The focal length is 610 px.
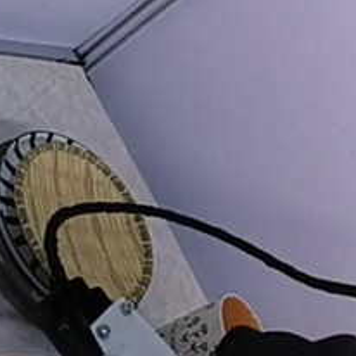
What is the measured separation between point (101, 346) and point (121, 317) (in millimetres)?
22

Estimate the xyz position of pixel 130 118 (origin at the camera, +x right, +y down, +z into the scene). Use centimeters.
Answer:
(-7.0, -8.9, 91.6)

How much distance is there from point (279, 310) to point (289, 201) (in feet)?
0.49

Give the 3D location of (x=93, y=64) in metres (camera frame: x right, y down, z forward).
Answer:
(-0.125, -0.174, 0.920)

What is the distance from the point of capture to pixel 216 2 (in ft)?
2.78

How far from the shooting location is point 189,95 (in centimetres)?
87.4

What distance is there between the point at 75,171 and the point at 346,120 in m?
0.37

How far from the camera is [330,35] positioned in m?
0.79

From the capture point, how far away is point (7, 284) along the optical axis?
0.51m

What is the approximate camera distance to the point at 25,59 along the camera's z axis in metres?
0.74

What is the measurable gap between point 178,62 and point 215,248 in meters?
0.27

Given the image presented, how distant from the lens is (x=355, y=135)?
782 mm

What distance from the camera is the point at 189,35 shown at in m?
0.87

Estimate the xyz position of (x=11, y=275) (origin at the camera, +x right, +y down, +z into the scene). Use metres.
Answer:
(-0.140, 0.082, 0.496)

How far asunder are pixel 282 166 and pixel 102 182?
0.28 m

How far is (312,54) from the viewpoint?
797mm

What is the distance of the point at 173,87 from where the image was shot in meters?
0.88
